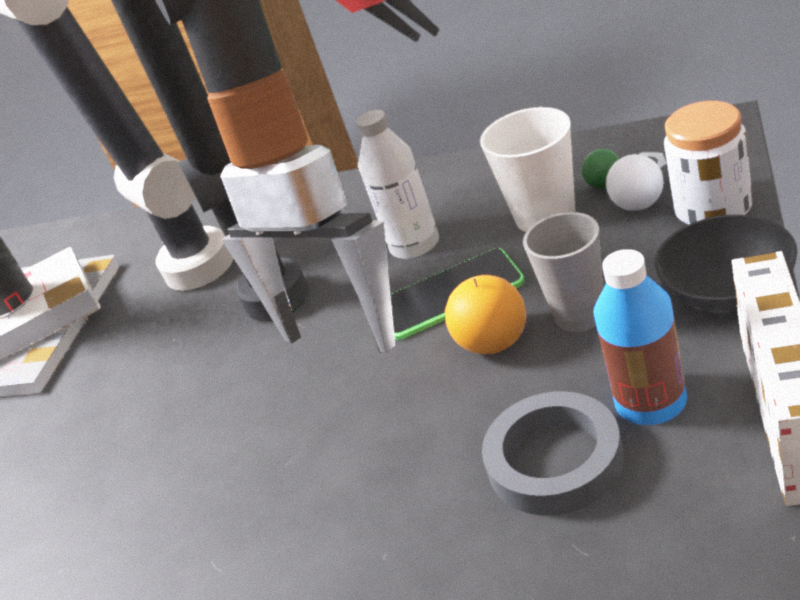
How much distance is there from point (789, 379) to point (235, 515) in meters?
0.464

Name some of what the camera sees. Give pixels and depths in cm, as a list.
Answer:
- cup [568, 273]: 86.9 cm
- phone [436, 289]: 101.8 cm

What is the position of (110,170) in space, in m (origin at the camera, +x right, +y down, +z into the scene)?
(-0.971, -0.434, 3.374)

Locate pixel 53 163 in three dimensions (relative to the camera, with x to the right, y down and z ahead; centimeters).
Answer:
(-122.7, -48.3, 356.2)

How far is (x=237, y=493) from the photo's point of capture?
886 mm

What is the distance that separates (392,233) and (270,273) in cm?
46.3

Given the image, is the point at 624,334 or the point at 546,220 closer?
the point at 624,334

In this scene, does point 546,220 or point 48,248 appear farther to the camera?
point 48,248

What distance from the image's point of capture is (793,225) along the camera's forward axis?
2.137 meters

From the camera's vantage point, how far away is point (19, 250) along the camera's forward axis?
1378 mm

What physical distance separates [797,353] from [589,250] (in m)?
0.212

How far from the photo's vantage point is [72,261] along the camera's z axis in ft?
3.957

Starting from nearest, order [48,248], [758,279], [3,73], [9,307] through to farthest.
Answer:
[758,279] → [9,307] → [48,248] → [3,73]

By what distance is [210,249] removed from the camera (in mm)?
1159

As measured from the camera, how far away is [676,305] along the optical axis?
2.981ft

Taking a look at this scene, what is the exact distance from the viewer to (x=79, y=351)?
3.735 feet

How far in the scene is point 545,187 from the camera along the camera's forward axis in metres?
1.011

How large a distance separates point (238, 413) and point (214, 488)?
0.306 feet
